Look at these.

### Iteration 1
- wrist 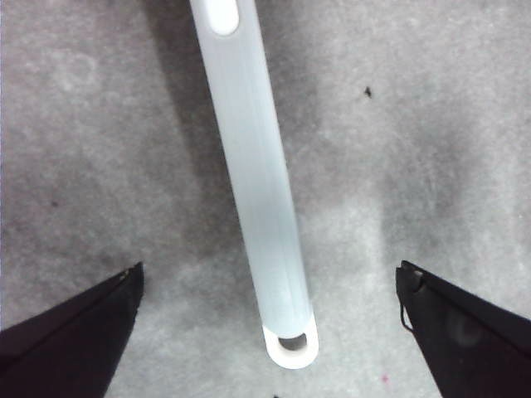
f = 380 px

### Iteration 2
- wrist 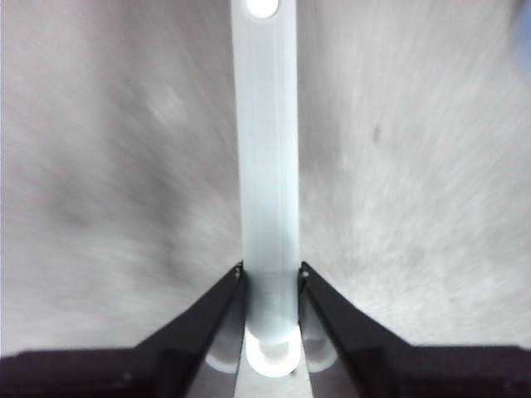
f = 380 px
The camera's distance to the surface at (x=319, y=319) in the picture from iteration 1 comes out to 146 mm.
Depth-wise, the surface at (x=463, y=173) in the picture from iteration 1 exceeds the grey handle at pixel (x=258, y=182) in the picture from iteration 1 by 24 mm.
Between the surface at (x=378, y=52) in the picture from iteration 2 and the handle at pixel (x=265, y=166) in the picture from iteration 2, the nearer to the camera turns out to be the handle at pixel (x=265, y=166) in the picture from iteration 2.
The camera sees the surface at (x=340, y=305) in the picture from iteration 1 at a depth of 146 mm.
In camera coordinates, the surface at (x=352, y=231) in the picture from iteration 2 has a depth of 191 mm.
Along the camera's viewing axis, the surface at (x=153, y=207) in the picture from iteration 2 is 185 mm out.
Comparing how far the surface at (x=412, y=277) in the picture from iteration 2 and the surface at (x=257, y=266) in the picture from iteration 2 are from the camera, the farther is the surface at (x=412, y=277) in the picture from iteration 2.
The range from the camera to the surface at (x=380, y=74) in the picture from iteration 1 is 138 mm.
